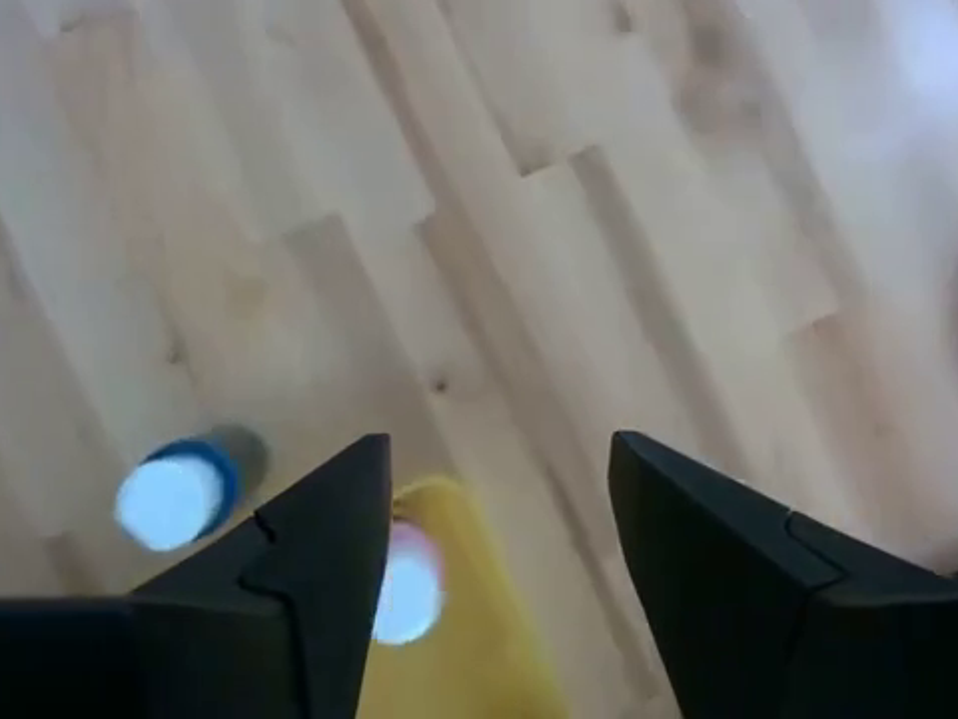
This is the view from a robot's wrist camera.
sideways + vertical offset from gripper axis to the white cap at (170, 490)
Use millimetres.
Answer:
Aligning the claw with the white cap at (170, 490) in the gripper's frame takes 95 millimetres left and 51 millimetres down.
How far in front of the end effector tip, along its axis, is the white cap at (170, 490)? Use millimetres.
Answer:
Estimated 71 millimetres.
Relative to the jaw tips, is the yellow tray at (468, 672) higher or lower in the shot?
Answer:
In the shot, the yellow tray at (468, 672) appears lower than the jaw tips.
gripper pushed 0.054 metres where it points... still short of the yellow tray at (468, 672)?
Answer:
Yes.
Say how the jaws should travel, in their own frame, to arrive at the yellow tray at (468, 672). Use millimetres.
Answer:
The gripper should go 4 millimetres left, 189 millimetres down and 134 millimetres forward.
